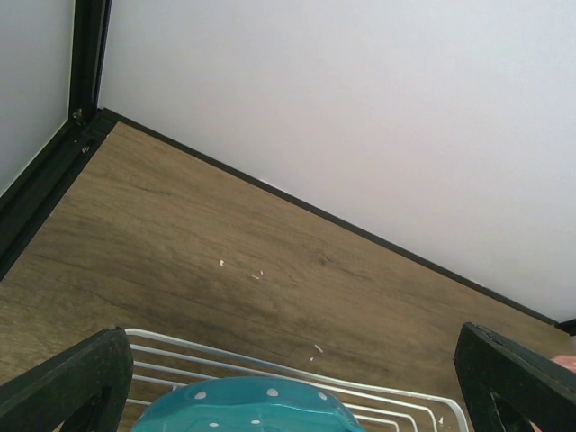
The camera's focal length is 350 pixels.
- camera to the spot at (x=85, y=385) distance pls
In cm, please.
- The depth is 7.5 cm.
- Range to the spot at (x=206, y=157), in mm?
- Estimated at 595 mm.
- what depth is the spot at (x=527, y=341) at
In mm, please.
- It's about 767 mm away.
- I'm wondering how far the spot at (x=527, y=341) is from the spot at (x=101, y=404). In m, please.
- Straight line: 0.916 m.
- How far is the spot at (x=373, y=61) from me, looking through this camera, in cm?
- About 45.1 cm from the camera.
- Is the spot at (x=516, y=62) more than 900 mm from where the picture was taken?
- no
